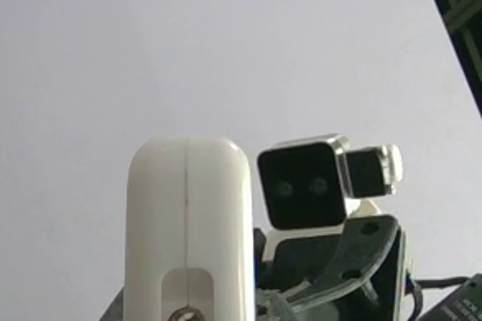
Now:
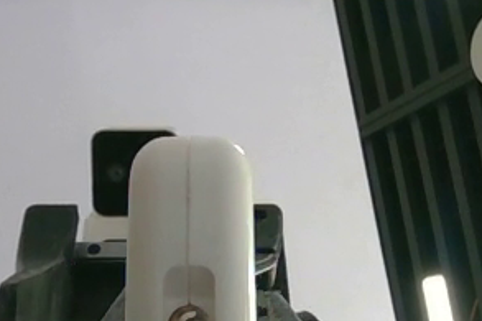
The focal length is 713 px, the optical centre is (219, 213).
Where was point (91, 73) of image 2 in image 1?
[157, 37]
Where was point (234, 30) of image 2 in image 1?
out of view
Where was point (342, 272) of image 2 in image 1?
[460, 183]
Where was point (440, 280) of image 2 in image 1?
out of view
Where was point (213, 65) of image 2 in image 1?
out of view
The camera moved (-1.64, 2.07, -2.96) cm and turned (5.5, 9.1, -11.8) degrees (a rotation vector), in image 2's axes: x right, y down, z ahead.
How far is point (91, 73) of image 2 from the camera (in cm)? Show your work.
Same point in image 1: (157, 37)
Lens distortion: small
Without the rotation = (157, 37) rotated by (-5.5, -9.1, 11.8) degrees = (74, 84)
Disparity in x = 74 - 91 = -17 px
Pixels from centre = 74 - 219 = -145 px
Depth = (focal length * move right - pixels from centre * move ahead) / disparity = (713 * (-1.64) - (-145) * (-2.96)) / (-17) = (-1169.32 - 429.2) / (-17) = -1598.52 / (-17) = 94.0 cm
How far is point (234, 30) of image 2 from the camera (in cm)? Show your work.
Same point in image 1: out of view, so can't triangulate
Depth ~ 104.0 cm
